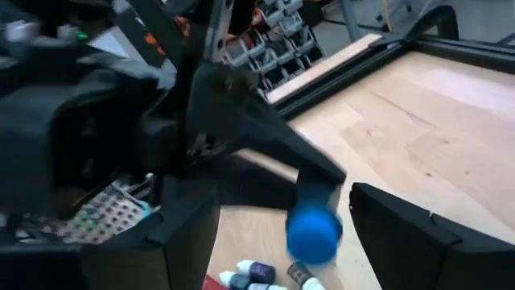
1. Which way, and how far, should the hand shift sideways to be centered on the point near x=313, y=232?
0.7 cm right
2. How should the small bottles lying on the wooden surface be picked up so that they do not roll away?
Grip gently across the sides
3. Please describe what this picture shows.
A black robotic gripper is positioned above a light wooden surface, with a bright blue rounded object near its fingers, several small bottles lying below, and assorted equipment in the background.
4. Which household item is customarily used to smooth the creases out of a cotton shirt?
A clothes iron
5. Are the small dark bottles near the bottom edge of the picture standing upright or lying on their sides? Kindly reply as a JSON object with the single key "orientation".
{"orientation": "lying on their sides"}
